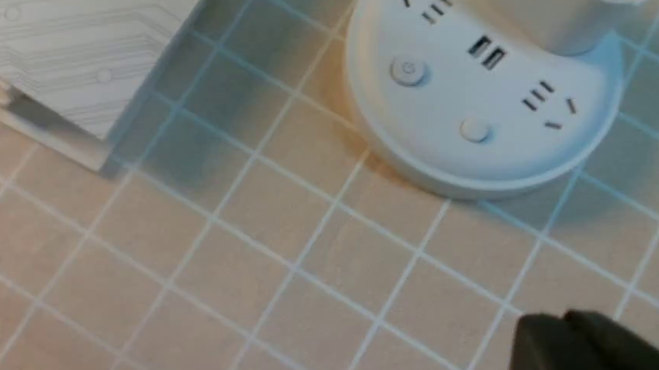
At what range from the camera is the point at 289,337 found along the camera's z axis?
33.1 centimetres

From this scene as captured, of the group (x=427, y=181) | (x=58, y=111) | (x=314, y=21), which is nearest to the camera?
(x=58, y=111)

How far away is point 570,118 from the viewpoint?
33.2 centimetres

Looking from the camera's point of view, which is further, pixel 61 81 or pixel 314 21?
pixel 314 21

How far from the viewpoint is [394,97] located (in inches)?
12.94

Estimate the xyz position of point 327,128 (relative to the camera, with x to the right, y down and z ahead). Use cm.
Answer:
(-0.1, -2.8, 35.2)

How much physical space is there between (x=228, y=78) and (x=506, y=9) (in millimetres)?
139

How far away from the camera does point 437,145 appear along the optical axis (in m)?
0.33

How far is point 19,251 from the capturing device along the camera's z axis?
0.33 metres

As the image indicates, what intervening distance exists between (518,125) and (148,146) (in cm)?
17.8

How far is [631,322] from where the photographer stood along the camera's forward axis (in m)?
0.34

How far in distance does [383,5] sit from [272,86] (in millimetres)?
68

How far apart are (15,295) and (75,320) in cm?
3.1

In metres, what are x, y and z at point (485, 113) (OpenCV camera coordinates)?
(0.072, -0.033, 0.329)

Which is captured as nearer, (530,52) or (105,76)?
(105,76)

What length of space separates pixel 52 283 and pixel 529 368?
271mm

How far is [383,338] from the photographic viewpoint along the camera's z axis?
333mm

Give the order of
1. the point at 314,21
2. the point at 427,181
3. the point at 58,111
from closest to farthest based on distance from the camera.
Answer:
the point at 58,111 → the point at 427,181 → the point at 314,21

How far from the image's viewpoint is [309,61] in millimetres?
359

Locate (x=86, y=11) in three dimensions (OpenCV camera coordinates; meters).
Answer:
(-0.113, -0.081, 0.320)

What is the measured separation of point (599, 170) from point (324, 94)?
142 millimetres

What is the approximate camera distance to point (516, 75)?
1.097 ft

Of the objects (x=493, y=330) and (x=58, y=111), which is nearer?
(x=58, y=111)
